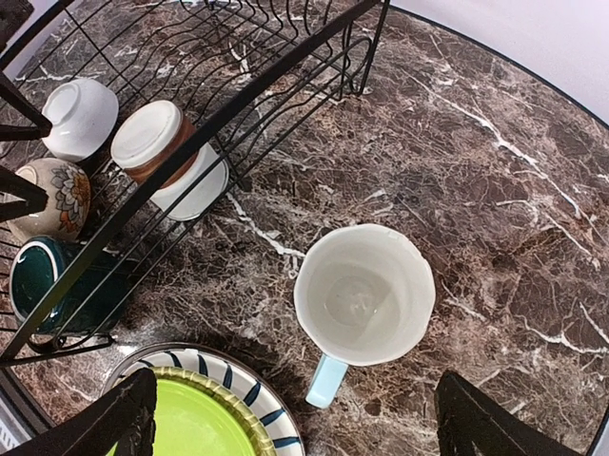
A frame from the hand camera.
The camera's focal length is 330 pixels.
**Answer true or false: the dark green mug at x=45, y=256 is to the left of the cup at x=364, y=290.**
True.

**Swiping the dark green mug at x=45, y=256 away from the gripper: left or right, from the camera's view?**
Left.

